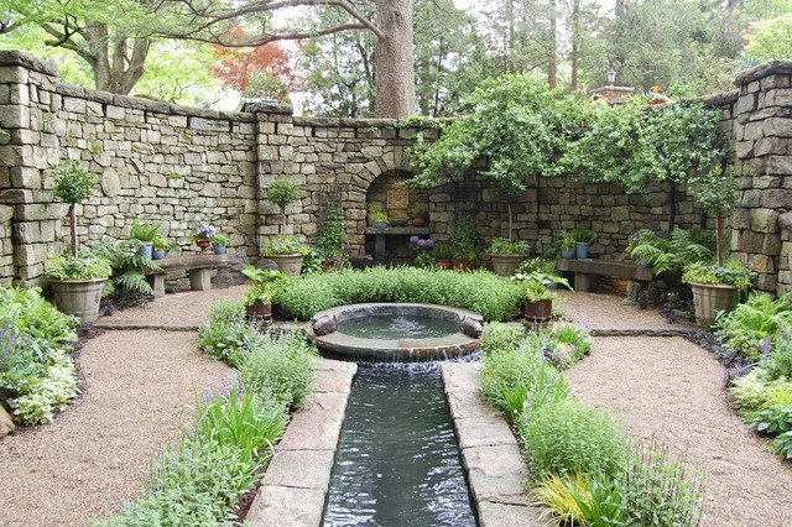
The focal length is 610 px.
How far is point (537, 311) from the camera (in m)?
7.340
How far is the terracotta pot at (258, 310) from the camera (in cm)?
741.4
